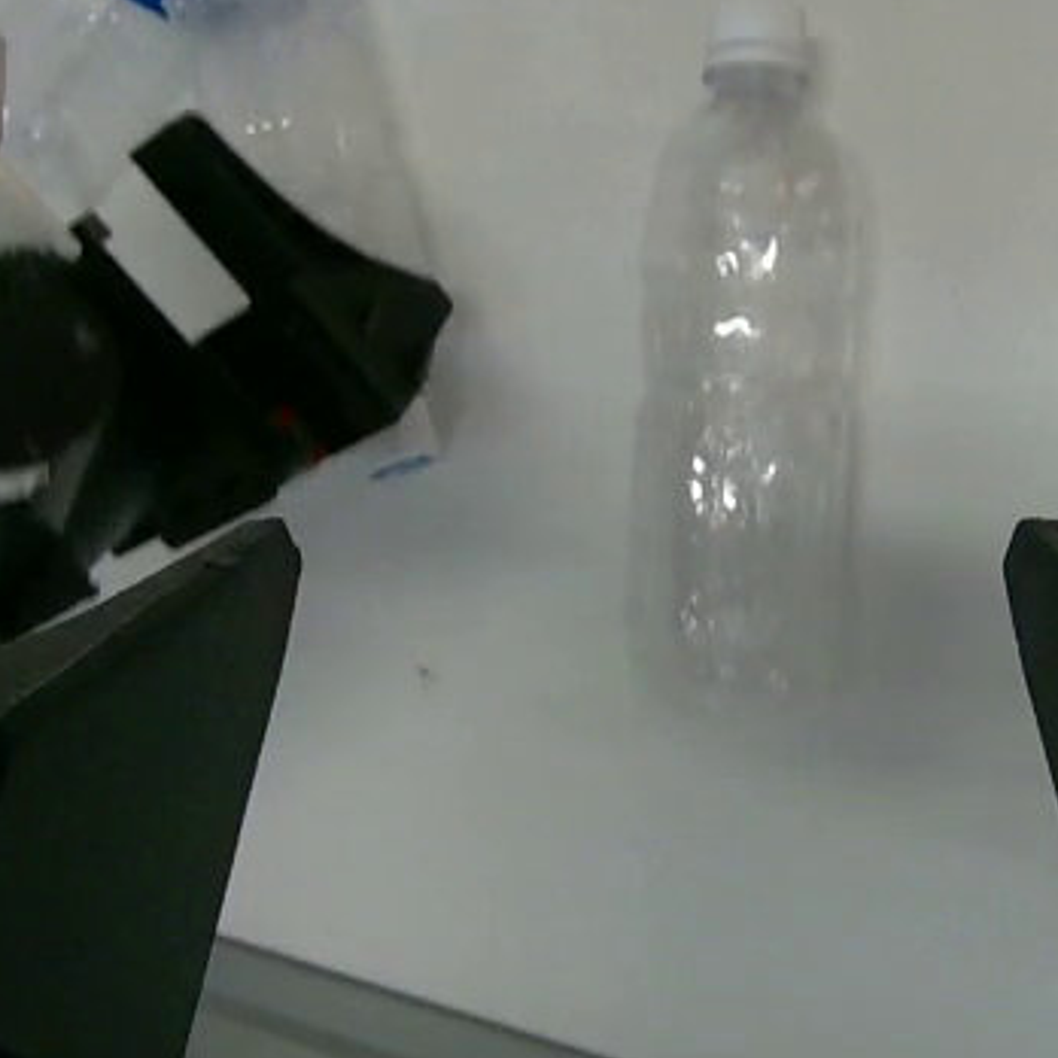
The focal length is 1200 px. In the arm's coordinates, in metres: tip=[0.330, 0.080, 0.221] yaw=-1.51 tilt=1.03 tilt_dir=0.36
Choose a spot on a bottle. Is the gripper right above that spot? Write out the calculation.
Bottle: at (746, 430)
Going straight down, the gripper lands at: (1004, 520)
Error right in the picture ≈ -0.080 m
Error up in the picture ≈ 0.030 m
Picture right, in the arm's axes = (cos(yaw), sin(yaw)) = (cos(-1.51), sin(-1.51)) = (0.061, -0.998)
Picture up, in the arm's axes = (-sin(yaw), cos(yaw)) = (0.998, 0.061)
Move = error right * picture right + error up * picture up = -0.080 * (0.061, -0.998) + 0.030 * (0.998, 0.061) = (0.025, 0.082) m
New position = tip + move = (0.330, 0.080) + (0.025, 0.082) = (0.355, 0.162) m
Distance to move = sqrt(0.025^2 + 0.082^2) = 0.086 m
Lined up (within 0.02 m)? 0.086 >= 0.02, so no
